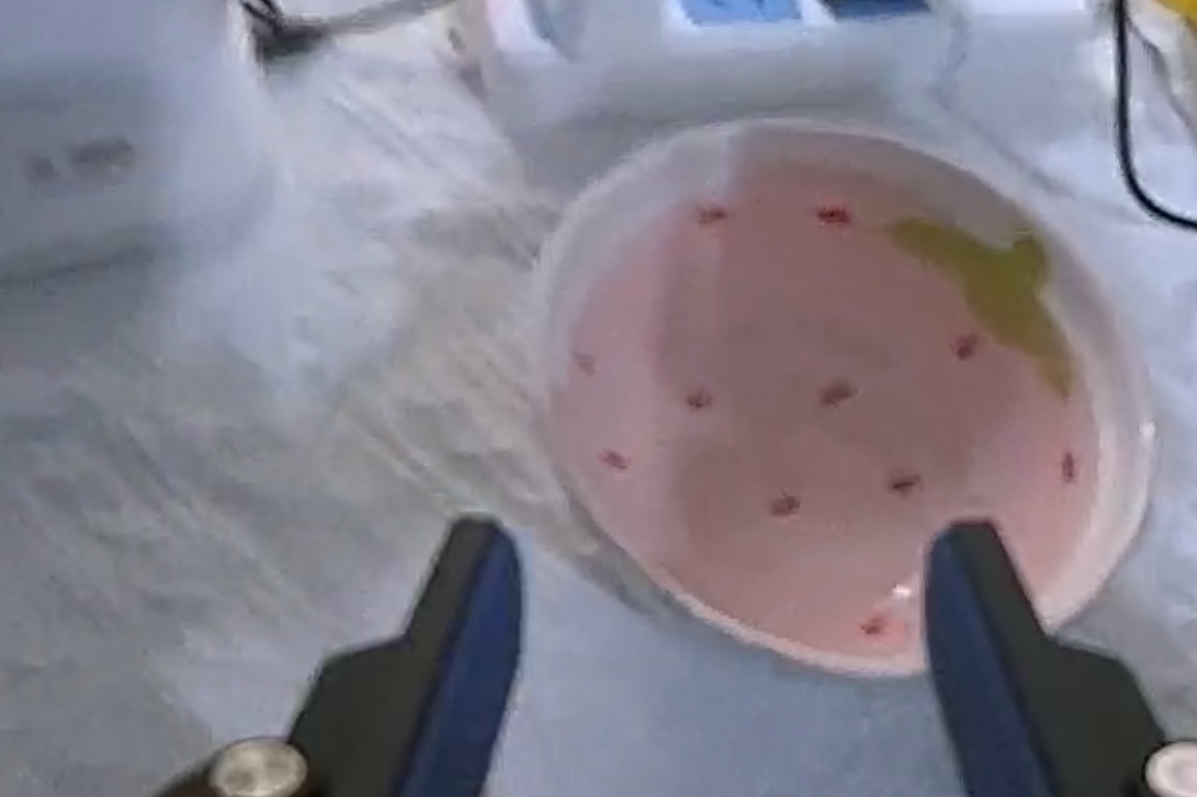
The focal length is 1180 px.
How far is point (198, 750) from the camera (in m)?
0.191
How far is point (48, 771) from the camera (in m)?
0.180
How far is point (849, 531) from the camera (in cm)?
24.6
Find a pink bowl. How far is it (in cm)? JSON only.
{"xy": [811, 351], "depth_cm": 26.3}
